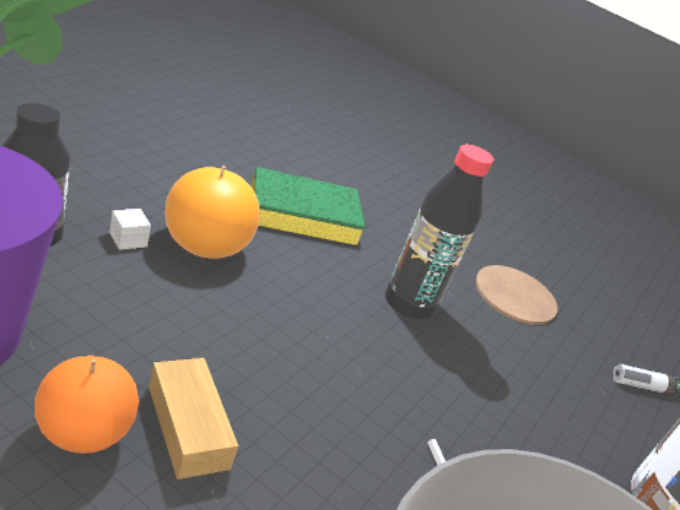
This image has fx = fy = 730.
Query: Give me the depth of the sponge seen at (x=308, y=206).
1. 1.266m
2. 0.735m
Result: 2. 0.735m
Query: How much is the distance from the battery seen at (x=647, y=380) to the cube seen at (x=129, y=229)?
1. 0.268m
2. 0.499m
Result: 2. 0.499m
Query: How far into the scene is the battery seen at (x=647, y=380), counting from the camera?
1. 1.075m
2. 0.683m
Result: 2. 0.683m
Query: Is the camera more than 1.2m away from the surface at (x=492, y=409)?
1. No
2. Yes
Result: 1. No
Query: Determine whether the cube seen at (x=129, y=229) is positioned farther from the camera than the block seen at (x=192, y=417).
1. Yes
2. No
Result: 1. Yes
